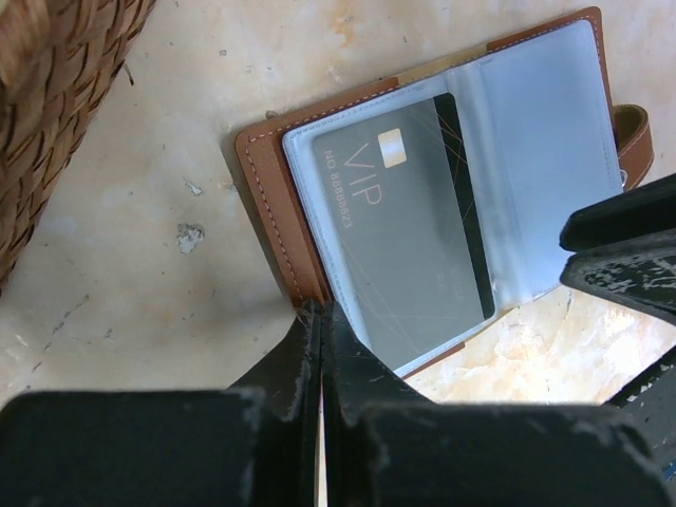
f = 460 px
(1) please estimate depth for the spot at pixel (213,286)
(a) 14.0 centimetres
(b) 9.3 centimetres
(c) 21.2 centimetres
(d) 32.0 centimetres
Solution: (a)
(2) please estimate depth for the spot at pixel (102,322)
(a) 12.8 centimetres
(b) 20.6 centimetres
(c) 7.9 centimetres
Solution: (a)
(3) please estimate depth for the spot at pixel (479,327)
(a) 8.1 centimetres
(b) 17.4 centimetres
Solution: (b)
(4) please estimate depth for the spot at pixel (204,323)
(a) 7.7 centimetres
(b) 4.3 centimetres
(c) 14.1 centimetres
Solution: (c)
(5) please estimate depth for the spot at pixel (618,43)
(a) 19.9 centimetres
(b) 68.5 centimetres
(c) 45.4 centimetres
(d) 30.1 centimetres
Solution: (a)
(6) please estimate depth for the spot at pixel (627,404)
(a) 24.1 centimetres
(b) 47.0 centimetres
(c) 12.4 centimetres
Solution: (a)
